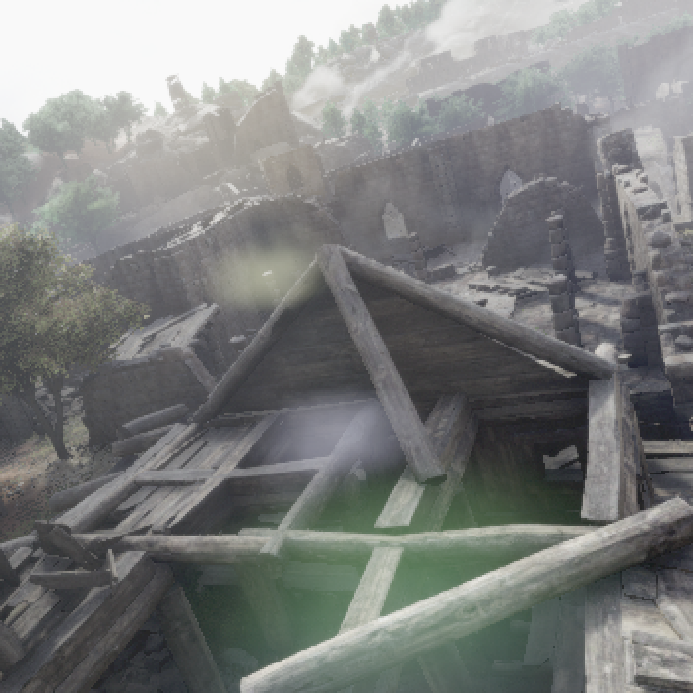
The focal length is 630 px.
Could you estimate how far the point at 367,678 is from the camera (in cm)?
610

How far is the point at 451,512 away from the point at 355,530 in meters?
1.62

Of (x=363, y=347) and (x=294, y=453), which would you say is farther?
(x=294, y=453)

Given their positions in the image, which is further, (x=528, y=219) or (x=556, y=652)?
(x=528, y=219)

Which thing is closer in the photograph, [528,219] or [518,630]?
[518,630]

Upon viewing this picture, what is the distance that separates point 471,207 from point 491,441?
111 feet

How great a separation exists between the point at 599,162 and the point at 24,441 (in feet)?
89.3

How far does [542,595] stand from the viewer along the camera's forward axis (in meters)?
6.33

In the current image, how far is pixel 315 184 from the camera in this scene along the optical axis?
237 ft

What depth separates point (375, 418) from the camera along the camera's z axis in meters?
12.1

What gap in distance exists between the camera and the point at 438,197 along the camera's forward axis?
43763 millimetres

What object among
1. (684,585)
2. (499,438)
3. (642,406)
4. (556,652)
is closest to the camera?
(684,585)

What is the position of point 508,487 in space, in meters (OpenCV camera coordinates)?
(3.14, 2.76, 12.69)

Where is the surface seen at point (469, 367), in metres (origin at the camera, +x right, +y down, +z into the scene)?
(2.19, 0.37, 11.65)

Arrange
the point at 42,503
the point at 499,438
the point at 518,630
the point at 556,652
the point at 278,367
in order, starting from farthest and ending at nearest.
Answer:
the point at 42,503 → the point at 278,367 → the point at 499,438 → the point at 518,630 → the point at 556,652

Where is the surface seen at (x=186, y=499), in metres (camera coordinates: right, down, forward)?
(-2.82, 2.66, 10.78)

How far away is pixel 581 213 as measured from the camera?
3295cm

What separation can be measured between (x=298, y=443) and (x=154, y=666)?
503 cm

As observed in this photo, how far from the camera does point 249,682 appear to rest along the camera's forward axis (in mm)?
6043

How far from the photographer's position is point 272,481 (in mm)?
10828

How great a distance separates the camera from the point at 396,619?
20.5 feet

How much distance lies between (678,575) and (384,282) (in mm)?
6565

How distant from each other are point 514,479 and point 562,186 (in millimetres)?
24119
